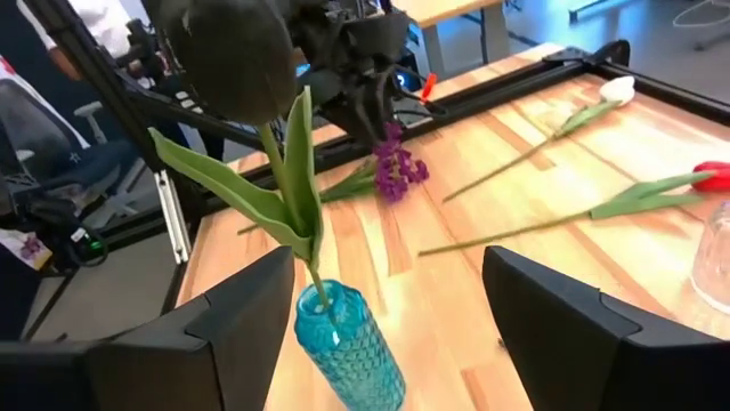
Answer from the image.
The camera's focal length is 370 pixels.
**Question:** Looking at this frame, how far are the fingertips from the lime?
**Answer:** This image doesn't seem to have a lime in it.

